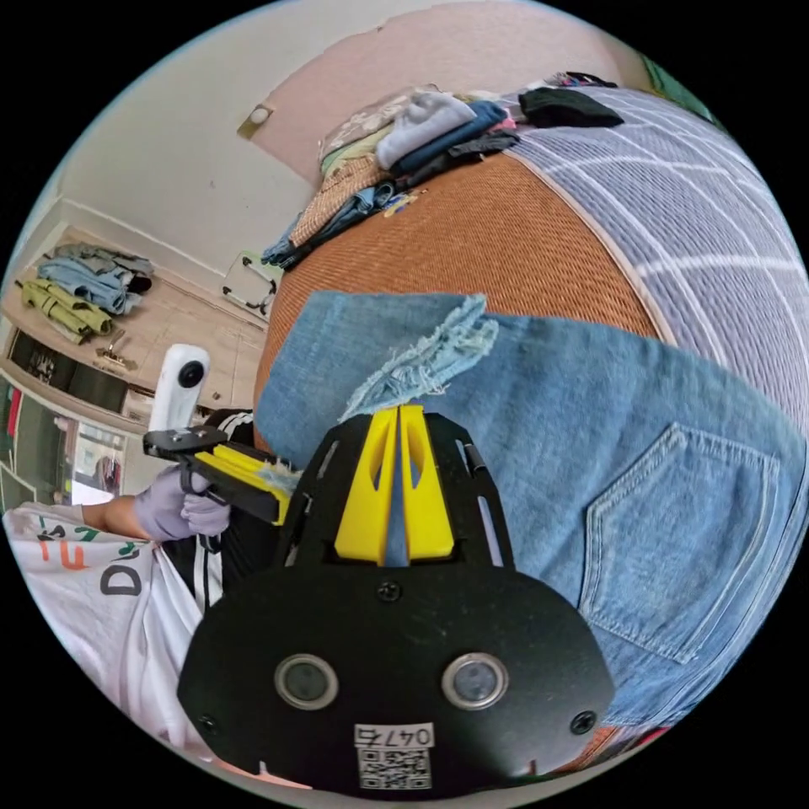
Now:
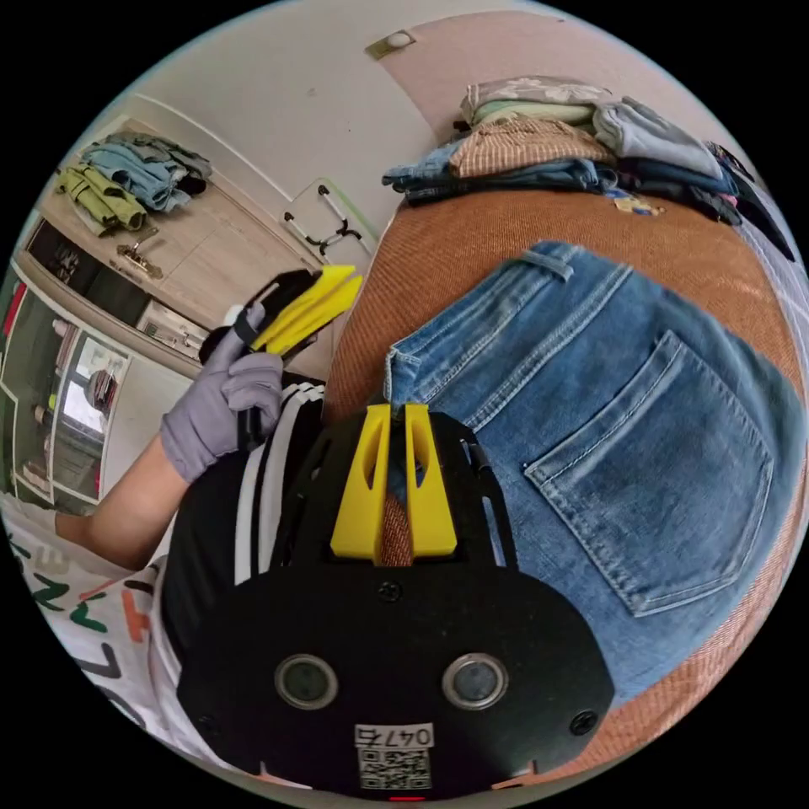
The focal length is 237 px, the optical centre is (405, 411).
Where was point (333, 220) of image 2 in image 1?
[262, 283]
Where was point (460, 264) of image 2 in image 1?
[298, 312]
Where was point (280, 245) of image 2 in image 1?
[226, 316]
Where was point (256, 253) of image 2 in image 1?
[208, 328]
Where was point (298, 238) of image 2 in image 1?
[240, 305]
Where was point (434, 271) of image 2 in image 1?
[288, 322]
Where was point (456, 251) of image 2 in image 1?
[297, 304]
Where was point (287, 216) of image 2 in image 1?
[225, 290]
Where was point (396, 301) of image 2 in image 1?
[273, 347]
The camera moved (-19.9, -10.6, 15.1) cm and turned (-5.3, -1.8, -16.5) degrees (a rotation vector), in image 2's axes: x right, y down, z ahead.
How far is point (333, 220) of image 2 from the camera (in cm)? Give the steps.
Same point in image 1: (262, 283)
Lens distortion: too large to triangulate
Depth by eye ≈ 101.8 cm
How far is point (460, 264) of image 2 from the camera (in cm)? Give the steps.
Same point in image 1: (298, 312)
Lens distortion: too large to triangulate
Depth by eye ≈ 25.5 cm
